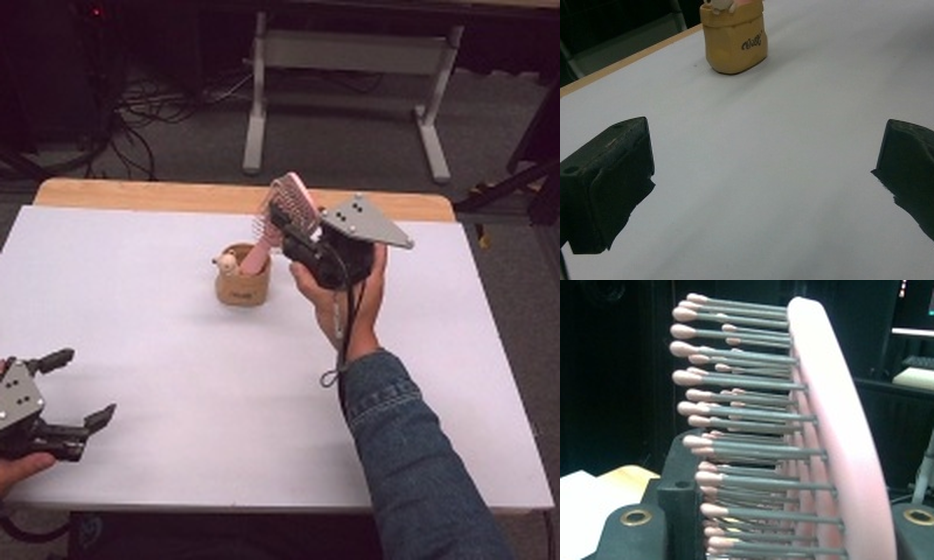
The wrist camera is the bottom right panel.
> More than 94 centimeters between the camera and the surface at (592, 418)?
Yes
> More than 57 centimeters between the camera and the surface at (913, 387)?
Yes
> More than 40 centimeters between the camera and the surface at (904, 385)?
Yes
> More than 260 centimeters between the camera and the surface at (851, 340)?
No
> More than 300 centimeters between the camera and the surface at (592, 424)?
No
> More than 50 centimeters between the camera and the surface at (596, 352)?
Yes
